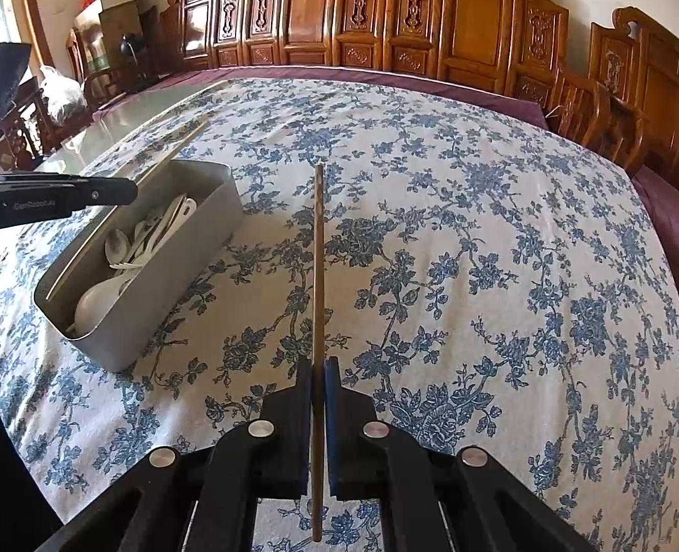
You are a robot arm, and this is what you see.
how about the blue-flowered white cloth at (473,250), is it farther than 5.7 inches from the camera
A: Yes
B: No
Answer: A
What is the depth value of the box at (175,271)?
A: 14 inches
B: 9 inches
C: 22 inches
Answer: B
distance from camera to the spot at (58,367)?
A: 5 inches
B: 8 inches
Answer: B
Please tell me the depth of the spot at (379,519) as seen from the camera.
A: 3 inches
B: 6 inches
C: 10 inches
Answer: B
